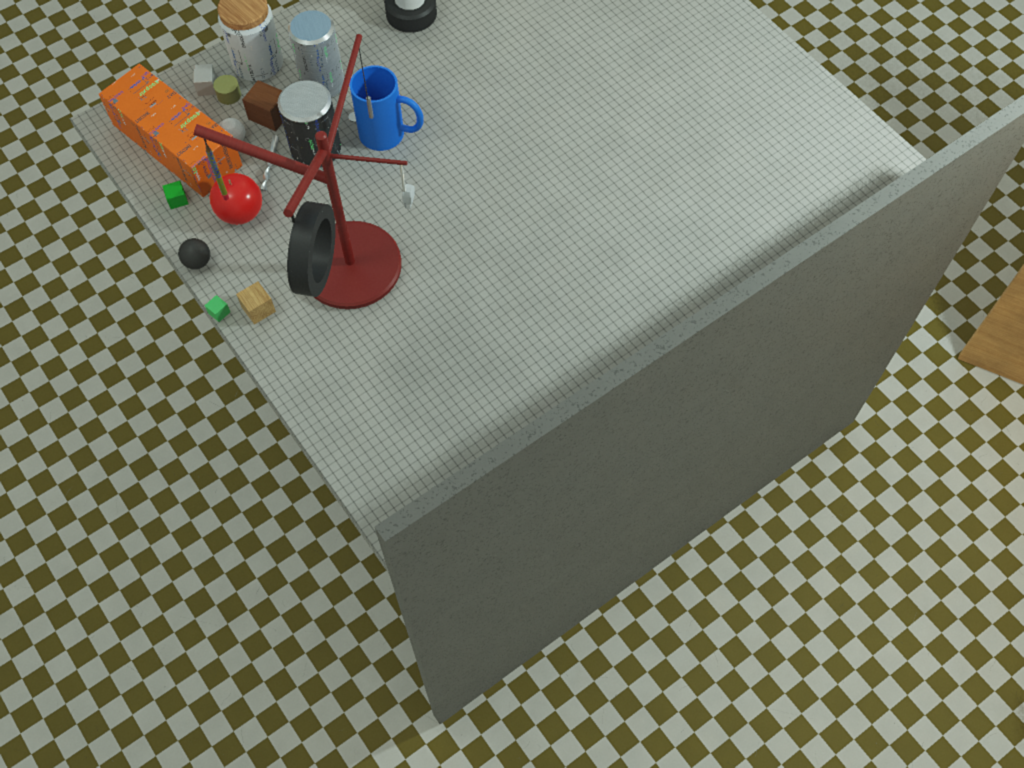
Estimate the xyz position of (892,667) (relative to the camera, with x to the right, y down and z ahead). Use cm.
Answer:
(68.2, 50.8, 206.8)

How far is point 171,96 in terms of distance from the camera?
5.407ft

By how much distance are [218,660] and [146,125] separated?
3.193 ft

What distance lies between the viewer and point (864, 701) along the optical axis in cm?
204.0

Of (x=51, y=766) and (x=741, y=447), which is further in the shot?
(x=51, y=766)

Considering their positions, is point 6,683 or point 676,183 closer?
point 676,183

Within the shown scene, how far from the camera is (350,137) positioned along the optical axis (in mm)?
1701

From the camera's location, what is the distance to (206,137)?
54.37 inches

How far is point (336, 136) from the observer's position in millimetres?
1650

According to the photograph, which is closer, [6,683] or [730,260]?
[730,260]

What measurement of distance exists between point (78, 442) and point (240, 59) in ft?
3.081

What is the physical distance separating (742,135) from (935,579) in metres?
0.962

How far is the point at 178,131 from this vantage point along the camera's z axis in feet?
5.312

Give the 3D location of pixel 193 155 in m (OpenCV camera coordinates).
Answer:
(-0.442, -0.317, 1.600)

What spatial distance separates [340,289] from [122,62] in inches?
58.52

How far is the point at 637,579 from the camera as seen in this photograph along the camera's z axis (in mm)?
2139

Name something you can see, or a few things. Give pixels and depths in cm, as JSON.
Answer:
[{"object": "block", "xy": [204, 79], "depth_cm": 171.2}, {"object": "mug", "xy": [384, 110], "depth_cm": 161.5}]

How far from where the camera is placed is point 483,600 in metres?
1.578
